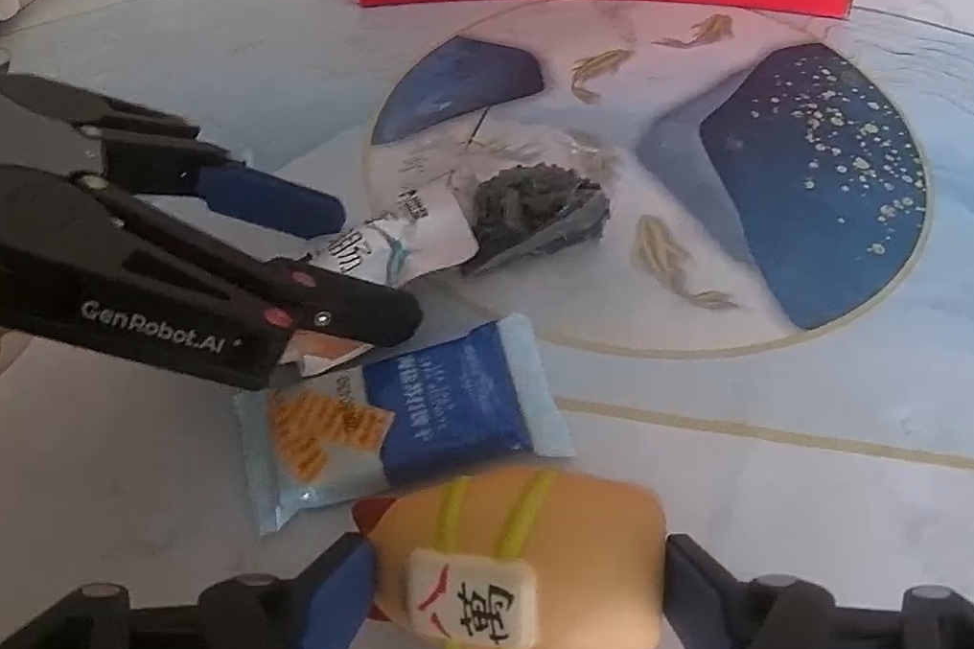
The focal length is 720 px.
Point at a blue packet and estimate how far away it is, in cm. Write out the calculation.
Position in the image: (416, 416)
Opposite edges: (245, 461), (546, 384)
Size in the image = sqrt((546 - 245)^2 + (461 - 384)^2) = 311 px
True size ≈ 9.7 cm
Distance from the camera = focal length * true size / size in the image = 720 * 9.7 / 311 = 22.5 cm
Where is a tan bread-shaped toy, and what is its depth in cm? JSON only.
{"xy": [533, 572], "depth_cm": 12.9}
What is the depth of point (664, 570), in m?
0.129
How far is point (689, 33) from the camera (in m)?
0.328
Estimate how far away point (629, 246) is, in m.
0.252
